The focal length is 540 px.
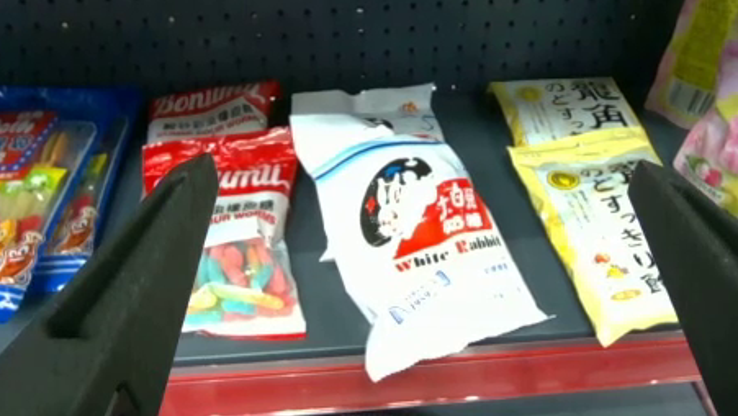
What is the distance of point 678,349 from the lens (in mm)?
368

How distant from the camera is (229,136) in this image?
1.451 feet

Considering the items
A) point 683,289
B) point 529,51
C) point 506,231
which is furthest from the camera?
point 529,51

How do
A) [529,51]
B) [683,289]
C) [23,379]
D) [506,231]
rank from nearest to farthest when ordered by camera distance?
[23,379], [683,289], [506,231], [529,51]

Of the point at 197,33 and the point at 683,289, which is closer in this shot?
the point at 683,289

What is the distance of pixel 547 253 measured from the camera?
40.9cm

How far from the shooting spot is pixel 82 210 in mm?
427

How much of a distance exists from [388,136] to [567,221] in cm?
15.1

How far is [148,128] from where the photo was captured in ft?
1.60

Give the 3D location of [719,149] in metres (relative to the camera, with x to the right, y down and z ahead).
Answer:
(0.281, -0.047, 0.417)

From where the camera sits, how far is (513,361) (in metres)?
0.37

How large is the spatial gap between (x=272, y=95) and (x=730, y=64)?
38.3 centimetres

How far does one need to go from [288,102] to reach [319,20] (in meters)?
0.09

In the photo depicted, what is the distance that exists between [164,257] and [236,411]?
0.30 metres

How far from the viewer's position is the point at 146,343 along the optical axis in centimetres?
9.1

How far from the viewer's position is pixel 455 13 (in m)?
0.48

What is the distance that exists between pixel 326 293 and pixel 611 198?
23.2 cm

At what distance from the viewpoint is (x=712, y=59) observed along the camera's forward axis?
444 mm

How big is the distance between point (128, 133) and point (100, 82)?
64 mm

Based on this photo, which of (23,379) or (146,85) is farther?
(146,85)

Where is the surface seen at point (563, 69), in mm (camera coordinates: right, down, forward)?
(195, -138, 527)

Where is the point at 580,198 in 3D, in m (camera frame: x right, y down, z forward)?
(0.166, -0.007, 0.415)

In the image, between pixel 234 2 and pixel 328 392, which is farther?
pixel 234 2
